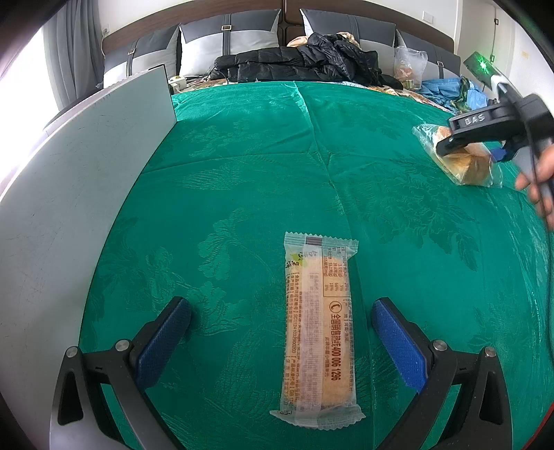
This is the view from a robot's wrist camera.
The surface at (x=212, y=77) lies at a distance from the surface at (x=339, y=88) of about 0.658 meters.
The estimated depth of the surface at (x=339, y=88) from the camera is 0.358 meters.
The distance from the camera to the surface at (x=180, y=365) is 0.089 meters.
